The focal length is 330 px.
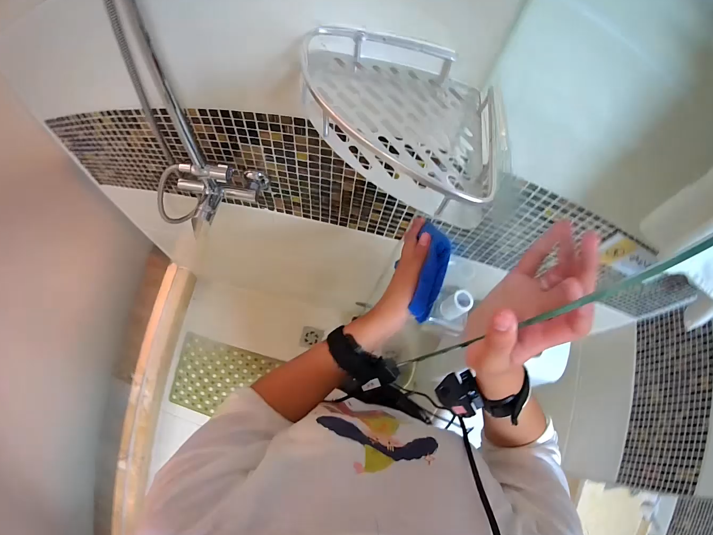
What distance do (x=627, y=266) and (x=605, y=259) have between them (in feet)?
0.219

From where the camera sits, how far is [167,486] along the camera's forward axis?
17.3 cm

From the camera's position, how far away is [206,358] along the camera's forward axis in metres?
1.294

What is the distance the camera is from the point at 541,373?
2.767 feet

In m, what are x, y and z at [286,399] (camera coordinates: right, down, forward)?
(-0.083, 0.156, 0.359)

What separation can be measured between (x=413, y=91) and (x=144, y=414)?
1.452 m

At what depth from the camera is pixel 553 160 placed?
1.460ft

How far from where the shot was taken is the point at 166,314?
1246 millimetres

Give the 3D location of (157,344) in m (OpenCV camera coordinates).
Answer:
(-0.859, 0.317, 1.190)

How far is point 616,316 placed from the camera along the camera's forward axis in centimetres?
76.6

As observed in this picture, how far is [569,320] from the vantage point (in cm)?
17.0

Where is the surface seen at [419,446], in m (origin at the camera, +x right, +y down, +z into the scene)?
(0.066, 0.177, 0.287)

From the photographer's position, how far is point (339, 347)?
379mm

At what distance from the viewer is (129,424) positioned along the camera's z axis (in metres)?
1.004
